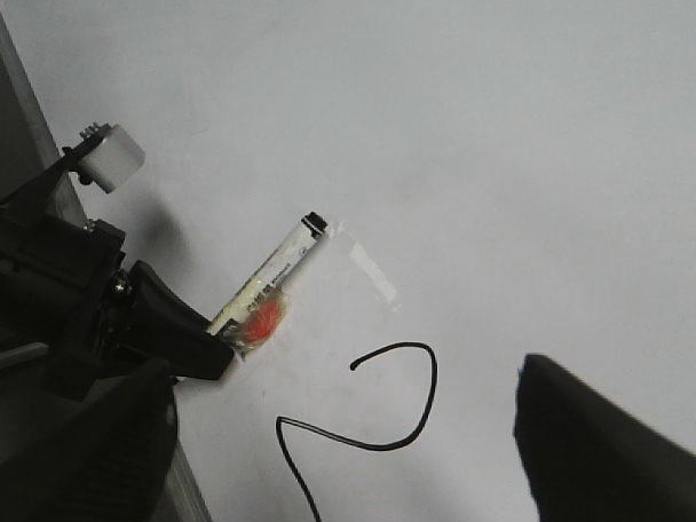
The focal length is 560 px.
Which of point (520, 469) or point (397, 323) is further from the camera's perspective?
point (397, 323)

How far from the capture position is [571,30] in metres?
0.319

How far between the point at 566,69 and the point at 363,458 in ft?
0.786

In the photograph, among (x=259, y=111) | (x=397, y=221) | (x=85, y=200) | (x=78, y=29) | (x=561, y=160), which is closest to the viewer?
(x=561, y=160)

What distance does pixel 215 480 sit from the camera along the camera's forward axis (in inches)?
13.39

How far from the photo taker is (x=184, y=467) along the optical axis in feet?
1.155

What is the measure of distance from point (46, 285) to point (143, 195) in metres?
0.179

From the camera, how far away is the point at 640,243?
270 mm

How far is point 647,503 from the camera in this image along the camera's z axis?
0.071 m

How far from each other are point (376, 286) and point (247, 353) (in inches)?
3.72

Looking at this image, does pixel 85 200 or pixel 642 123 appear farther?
pixel 85 200

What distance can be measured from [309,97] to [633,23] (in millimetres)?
204

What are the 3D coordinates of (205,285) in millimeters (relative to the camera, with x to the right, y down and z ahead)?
(-98, 17, 390)

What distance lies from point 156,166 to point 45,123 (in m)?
0.169

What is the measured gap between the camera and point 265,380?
13.60 inches

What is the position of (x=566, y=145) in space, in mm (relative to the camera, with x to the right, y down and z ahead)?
(116, -61, 301)

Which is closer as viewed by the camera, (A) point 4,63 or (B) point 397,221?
(B) point 397,221

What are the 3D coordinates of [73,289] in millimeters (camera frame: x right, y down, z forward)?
(-138, 14, 285)

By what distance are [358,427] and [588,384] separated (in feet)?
0.391

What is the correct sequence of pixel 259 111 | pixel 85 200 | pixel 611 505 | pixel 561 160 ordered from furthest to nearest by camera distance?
pixel 85 200 → pixel 259 111 → pixel 561 160 → pixel 611 505

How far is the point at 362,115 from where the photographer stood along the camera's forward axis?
0.372m

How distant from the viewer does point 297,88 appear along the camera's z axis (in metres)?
0.406

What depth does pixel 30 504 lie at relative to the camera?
0.066 m
